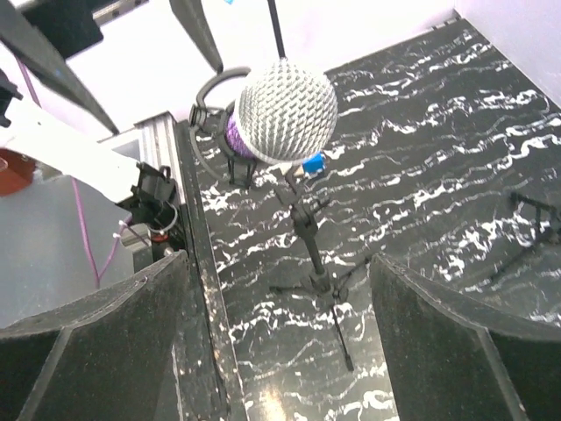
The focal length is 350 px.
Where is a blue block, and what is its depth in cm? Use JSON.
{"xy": [318, 166], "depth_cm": 67.5}
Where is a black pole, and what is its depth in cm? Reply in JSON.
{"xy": [279, 48], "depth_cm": 61.6}
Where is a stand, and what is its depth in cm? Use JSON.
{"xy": [542, 236], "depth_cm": 52.3}
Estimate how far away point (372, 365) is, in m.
0.502
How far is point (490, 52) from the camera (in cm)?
73.6
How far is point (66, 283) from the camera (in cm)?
68.7
